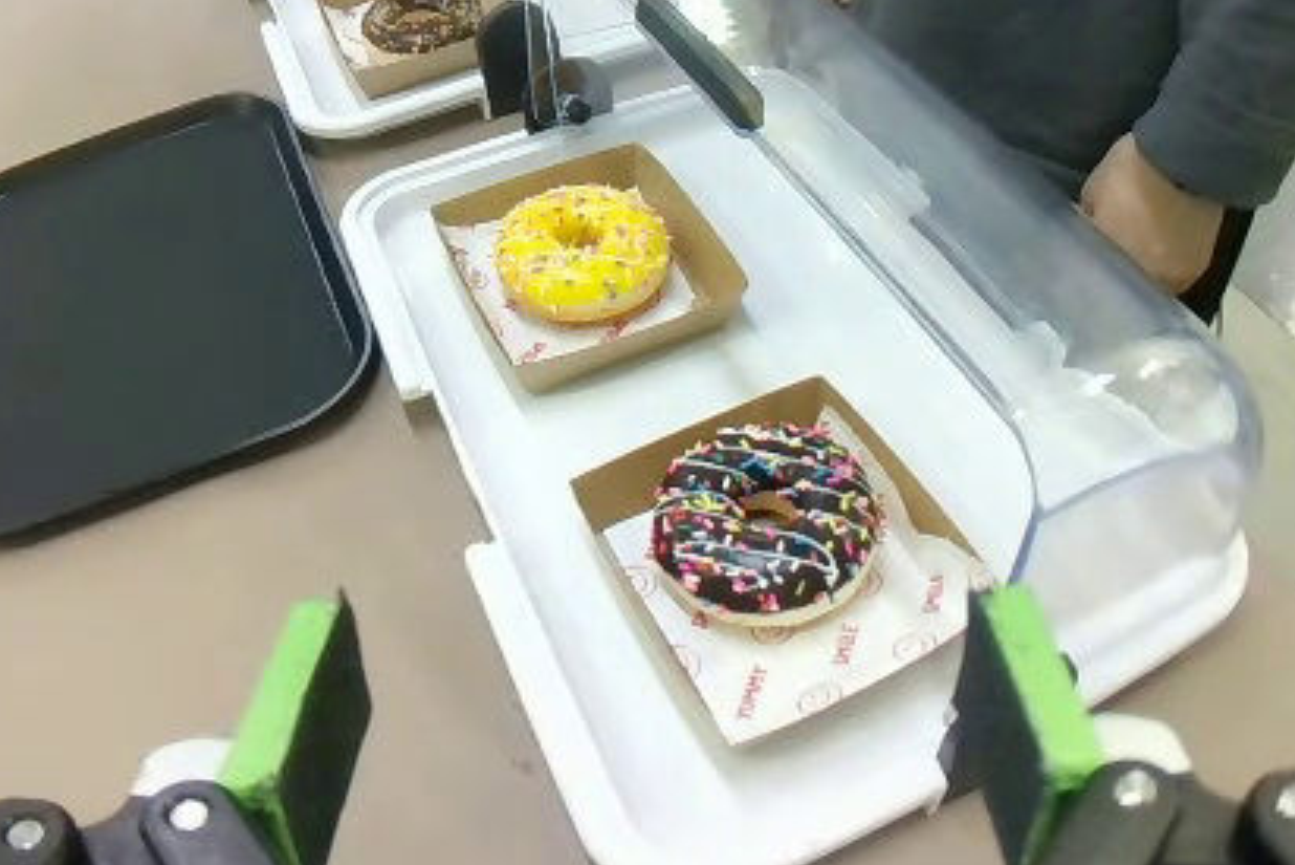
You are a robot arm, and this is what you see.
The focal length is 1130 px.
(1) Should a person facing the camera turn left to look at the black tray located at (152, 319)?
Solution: no
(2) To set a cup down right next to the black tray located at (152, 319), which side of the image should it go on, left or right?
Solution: left
